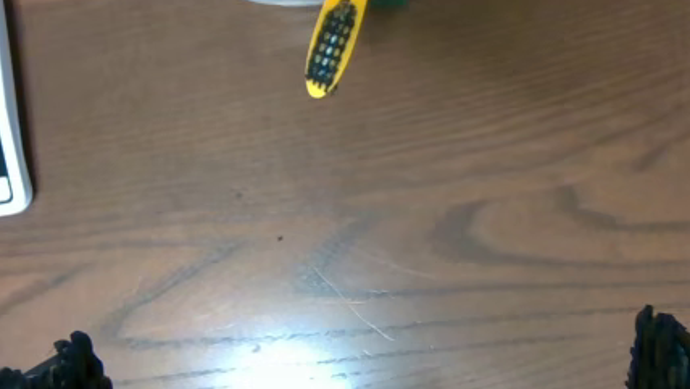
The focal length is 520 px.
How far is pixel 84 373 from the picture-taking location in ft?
0.302

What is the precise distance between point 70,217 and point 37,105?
78 millimetres

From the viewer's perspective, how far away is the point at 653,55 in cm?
32.7

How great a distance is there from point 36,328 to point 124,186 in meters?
0.112

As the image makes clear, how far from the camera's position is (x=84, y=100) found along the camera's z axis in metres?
0.348

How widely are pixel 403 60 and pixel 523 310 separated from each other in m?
0.177

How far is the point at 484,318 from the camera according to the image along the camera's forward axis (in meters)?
0.331

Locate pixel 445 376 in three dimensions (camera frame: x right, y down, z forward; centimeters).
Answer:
(6.4, 11.6, 33.2)

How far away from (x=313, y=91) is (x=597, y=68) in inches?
7.63

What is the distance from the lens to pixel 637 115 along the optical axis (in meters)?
0.327

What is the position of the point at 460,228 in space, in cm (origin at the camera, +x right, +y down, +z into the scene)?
(7.4, 2.2, 33.3)

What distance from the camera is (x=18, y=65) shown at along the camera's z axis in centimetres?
35.1

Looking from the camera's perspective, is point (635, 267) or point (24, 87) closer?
point (635, 267)

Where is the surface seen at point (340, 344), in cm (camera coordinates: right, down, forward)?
(-0.2, 9.6, 33.6)

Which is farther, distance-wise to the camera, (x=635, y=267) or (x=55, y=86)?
(x=55, y=86)

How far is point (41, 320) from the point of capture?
348mm

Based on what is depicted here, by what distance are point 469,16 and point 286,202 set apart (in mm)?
168

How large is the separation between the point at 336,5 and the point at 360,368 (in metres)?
0.219

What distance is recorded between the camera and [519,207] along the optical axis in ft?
1.084

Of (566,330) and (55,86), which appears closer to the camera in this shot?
(566,330)

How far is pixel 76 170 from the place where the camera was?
0.348 metres
